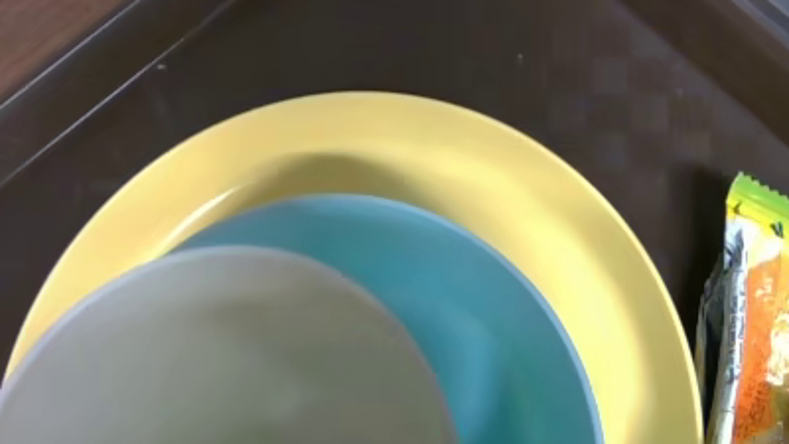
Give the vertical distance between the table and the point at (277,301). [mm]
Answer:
61 mm
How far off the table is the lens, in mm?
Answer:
180 mm
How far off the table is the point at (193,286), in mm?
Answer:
66 mm
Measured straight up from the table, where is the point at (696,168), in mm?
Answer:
0 mm
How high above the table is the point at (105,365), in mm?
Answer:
66 mm
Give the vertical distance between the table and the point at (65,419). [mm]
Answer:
68 mm
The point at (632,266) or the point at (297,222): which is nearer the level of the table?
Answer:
the point at (632,266)
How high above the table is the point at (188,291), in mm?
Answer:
66 mm
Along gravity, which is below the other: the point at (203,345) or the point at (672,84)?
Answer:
the point at (672,84)
